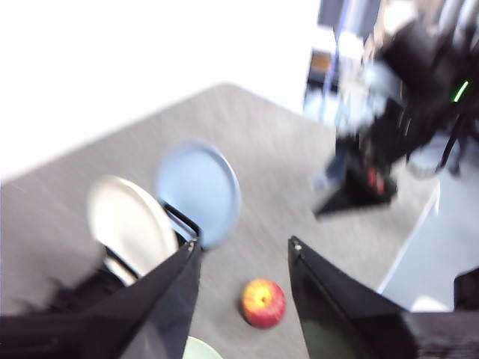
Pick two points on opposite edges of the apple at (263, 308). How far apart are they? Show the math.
Real size ~ 7.7 cm
Endpoints: (263, 279), (263, 327)
Size in the image = 327 - 279 = 48 px
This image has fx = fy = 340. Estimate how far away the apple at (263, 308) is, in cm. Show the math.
Depth = focal length * real size / size in the image = 340 * 7.7 / 48 = 54.5 cm
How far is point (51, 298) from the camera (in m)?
0.562
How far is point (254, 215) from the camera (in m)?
0.758
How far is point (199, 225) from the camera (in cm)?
65.1
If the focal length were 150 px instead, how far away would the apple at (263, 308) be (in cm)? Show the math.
Depth = focal length * real size / size in the image = 150 * 7.7 / 48 = 24.1 cm
